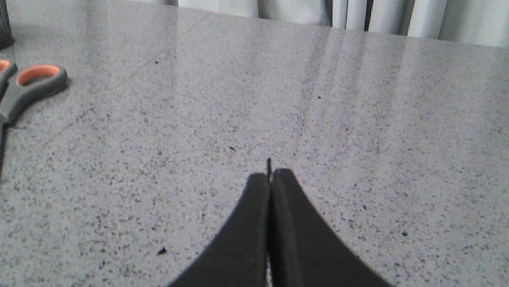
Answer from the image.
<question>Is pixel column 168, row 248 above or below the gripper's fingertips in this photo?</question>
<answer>below</answer>
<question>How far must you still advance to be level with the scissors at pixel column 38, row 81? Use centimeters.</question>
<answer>24.7</answer>
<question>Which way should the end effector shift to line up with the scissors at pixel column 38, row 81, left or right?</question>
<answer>left</answer>
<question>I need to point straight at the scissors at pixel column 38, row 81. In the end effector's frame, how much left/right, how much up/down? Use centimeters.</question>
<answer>left: 20.2 and down: 5.0</answer>
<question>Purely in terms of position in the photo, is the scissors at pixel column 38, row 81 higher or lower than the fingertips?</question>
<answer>higher</answer>
